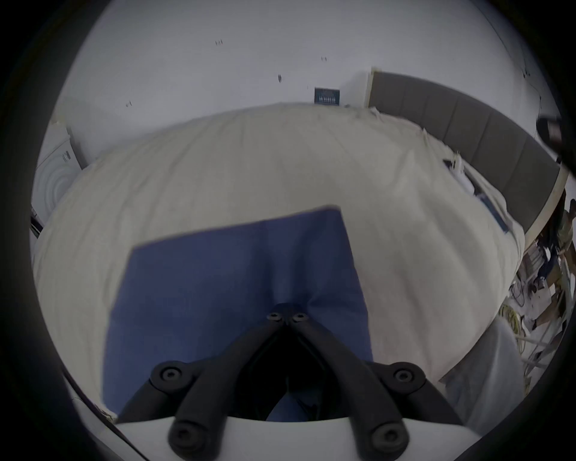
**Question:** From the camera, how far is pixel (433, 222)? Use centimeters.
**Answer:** Roughly 21.2 cm from the viewpoint.

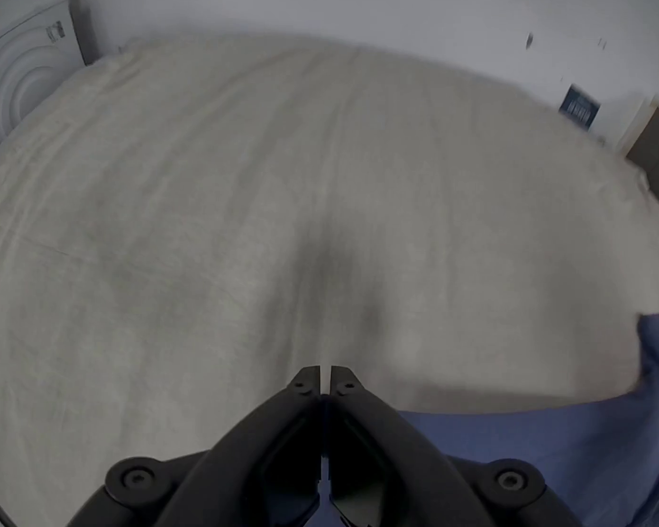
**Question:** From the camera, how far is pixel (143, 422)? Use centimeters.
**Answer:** Roughly 13.5 cm from the viewpoint.

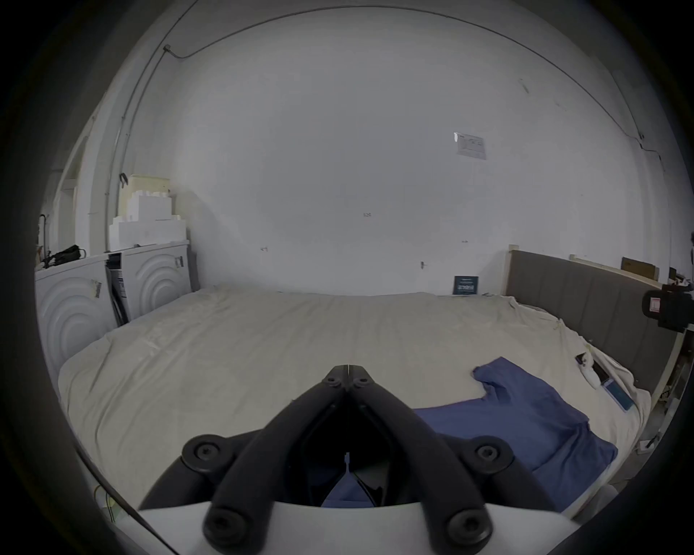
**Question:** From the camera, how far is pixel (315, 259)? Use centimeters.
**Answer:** Roughly 120.8 cm from the viewpoint.

